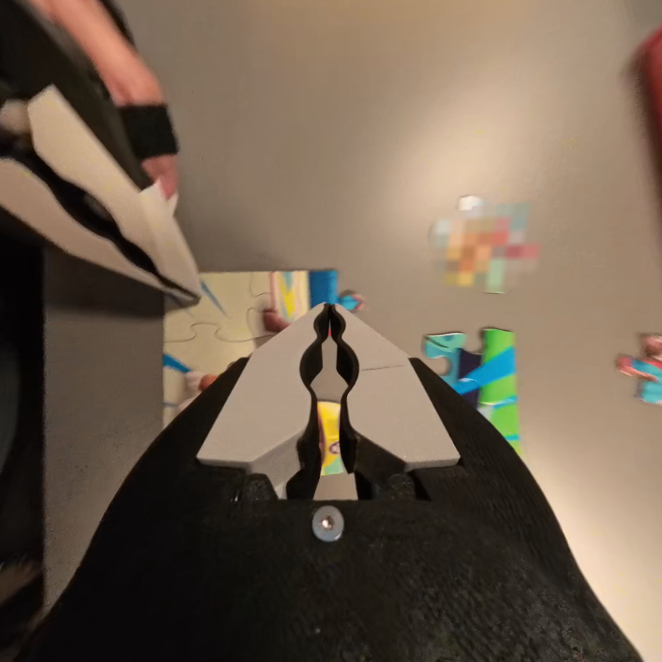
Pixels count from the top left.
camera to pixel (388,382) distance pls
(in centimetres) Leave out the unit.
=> 8.6
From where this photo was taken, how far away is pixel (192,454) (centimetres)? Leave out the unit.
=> 6.6
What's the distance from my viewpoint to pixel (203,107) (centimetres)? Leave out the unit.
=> 19.1
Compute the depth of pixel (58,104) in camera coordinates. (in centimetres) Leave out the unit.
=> 10.8
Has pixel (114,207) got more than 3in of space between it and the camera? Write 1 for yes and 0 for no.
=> 1
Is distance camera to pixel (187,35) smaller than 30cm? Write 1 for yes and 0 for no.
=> 1
